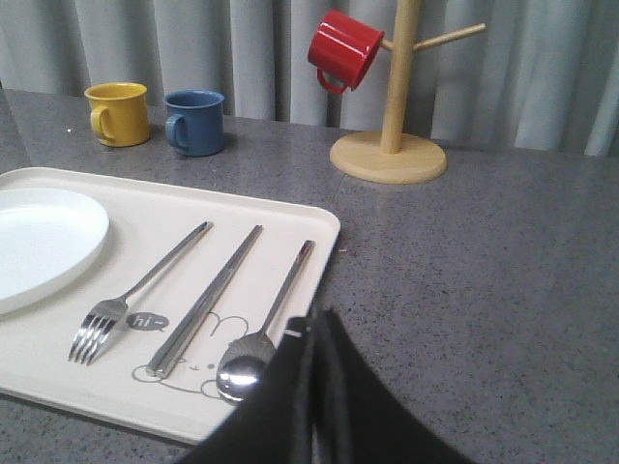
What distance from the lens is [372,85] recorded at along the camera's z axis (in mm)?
697

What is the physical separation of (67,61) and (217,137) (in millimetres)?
395

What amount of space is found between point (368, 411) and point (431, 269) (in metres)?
0.360

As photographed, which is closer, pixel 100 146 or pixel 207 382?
pixel 207 382

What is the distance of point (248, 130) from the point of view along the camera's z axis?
0.714 m

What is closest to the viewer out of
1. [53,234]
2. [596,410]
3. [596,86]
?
[596,410]

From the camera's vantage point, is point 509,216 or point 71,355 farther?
point 509,216

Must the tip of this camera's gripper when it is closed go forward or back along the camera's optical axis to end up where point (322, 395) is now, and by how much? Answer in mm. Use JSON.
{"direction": "back", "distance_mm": 29}

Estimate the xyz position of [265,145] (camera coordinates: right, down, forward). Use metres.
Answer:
(-0.057, -0.105, 0.662)

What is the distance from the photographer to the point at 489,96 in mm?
671

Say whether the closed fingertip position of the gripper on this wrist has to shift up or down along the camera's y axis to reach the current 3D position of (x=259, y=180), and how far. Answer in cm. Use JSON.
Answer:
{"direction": "up", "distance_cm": 8.0}

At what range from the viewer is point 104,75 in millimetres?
802

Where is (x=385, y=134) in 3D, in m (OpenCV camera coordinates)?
(0.100, -0.110, 0.608)

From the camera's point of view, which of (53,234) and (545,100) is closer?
(53,234)

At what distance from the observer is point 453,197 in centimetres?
53.8

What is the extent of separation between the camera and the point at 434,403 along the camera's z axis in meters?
0.297

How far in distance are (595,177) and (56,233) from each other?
1.999 ft

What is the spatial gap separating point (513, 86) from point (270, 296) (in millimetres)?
488

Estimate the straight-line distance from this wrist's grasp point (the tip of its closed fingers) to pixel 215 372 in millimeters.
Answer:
217

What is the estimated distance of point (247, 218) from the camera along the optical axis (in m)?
0.480

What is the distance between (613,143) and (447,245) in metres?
0.370

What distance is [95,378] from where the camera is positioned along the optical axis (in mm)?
305

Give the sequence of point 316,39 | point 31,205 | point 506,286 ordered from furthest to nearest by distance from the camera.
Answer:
point 316,39, point 31,205, point 506,286

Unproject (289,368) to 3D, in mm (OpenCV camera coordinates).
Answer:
(-3, 27, 87)

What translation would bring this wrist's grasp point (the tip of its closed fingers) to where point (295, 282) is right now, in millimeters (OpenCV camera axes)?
(-12, 19, 277)

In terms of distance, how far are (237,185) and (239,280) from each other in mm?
185

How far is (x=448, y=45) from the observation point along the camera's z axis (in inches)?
24.91
